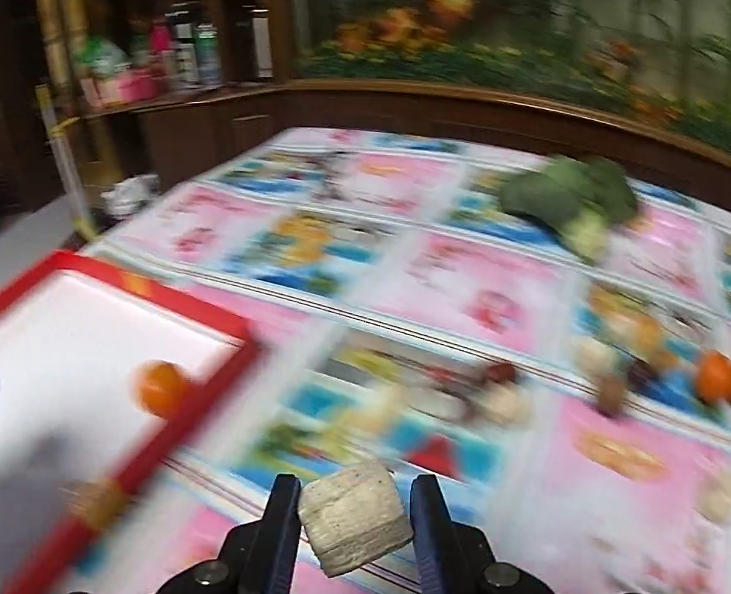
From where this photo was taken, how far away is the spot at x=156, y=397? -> The camera is 21.4 centimetres from the spot at x=156, y=397.
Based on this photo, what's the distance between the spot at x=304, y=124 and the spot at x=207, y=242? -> 109.0 centimetres or so.
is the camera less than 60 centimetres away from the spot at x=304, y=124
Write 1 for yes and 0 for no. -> 0
